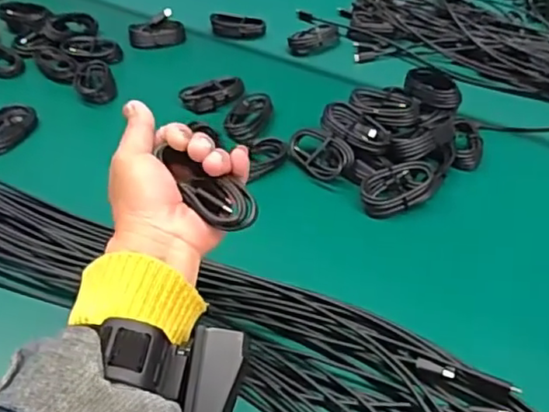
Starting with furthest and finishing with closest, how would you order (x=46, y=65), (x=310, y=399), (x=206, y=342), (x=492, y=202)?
(x=46, y=65) > (x=492, y=202) > (x=310, y=399) > (x=206, y=342)

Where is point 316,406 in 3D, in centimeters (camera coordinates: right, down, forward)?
(3.0, 14.3, 43.3)

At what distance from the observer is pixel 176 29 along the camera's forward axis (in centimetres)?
85.8

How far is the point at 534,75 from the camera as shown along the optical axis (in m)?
0.749

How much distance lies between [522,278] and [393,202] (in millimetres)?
135

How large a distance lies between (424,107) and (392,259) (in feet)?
0.673

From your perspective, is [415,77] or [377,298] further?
[415,77]

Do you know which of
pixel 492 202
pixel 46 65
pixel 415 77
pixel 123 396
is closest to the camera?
pixel 123 396

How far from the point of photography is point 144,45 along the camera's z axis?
0.845 meters

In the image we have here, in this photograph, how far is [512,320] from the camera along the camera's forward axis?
51.8cm

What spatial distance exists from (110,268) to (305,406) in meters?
0.176

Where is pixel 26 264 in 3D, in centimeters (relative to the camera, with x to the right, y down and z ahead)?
(-22.5, 5.4, 56.2)

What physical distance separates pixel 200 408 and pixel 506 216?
393mm

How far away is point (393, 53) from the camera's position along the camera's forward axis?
2.714 feet

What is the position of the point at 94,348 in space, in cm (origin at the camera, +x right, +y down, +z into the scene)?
(-8.9, 7.1, 30.3)

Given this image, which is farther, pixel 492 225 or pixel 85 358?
pixel 492 225

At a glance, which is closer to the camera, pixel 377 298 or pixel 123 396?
pixel 123 396

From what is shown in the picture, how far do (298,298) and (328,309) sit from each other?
2.6 centimetres

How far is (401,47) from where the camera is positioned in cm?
83.1

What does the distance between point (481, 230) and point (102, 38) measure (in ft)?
1.861

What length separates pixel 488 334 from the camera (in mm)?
509

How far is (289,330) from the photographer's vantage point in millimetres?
495

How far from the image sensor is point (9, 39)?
2.812 feet
